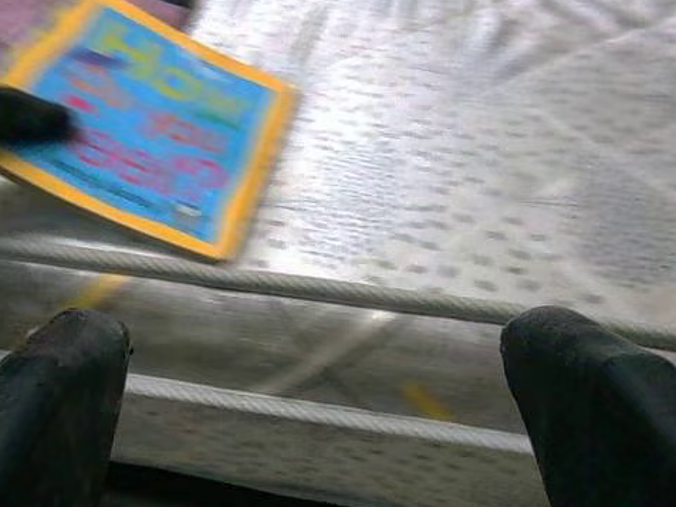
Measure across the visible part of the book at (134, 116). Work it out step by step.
Real span ≈ 17.3 cm
Endpoints: (9, 61), (265, 174)
Apparent span = √((265 − 9)² + (174 − 61)²) = 280 px
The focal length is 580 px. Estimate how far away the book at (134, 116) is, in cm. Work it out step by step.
Distance = focal length × real span ÷ apparent span = 580 × 17.3 ÷ 280 = 35.8 cm
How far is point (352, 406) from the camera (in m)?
0.322
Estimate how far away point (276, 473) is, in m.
0.414
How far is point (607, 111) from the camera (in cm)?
39.9
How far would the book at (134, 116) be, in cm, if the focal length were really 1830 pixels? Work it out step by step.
Distance = focal length × real span ÷ apparent span = 1830 × 17.3 ÷ 280 = 113.1 cm
